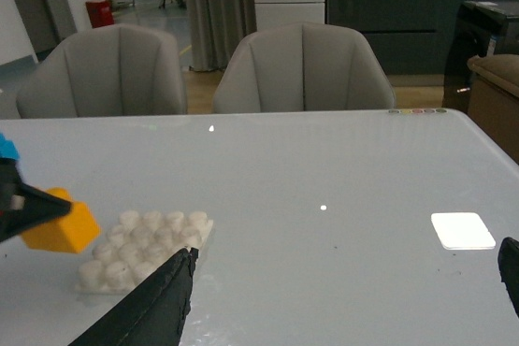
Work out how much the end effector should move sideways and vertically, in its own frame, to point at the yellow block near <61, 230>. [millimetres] Go 227 millimetres left and 150 millimetres down.
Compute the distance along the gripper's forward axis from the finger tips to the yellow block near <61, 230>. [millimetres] 188 millimetres more.
